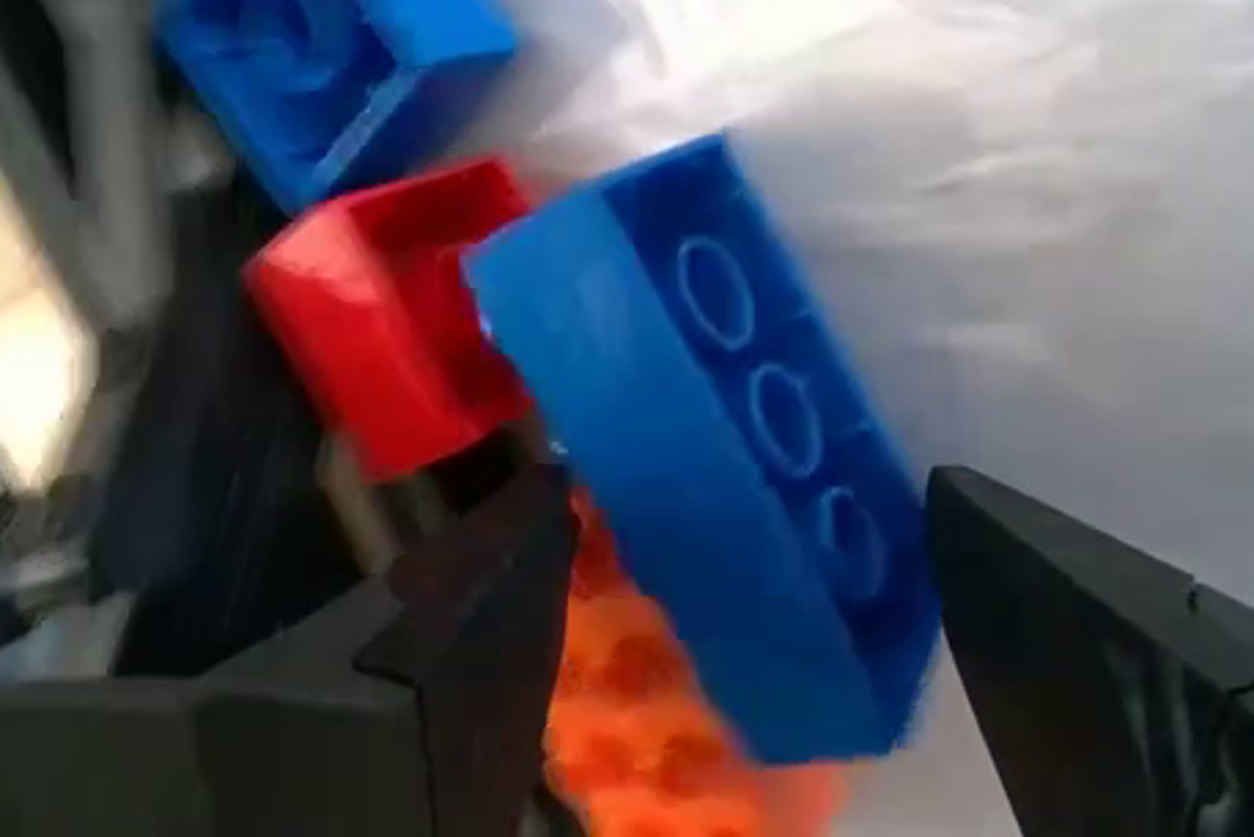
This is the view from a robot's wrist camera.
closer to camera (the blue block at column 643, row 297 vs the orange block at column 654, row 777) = blue block
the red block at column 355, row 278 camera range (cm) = 9.9
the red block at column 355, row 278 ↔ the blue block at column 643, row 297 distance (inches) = 1.4
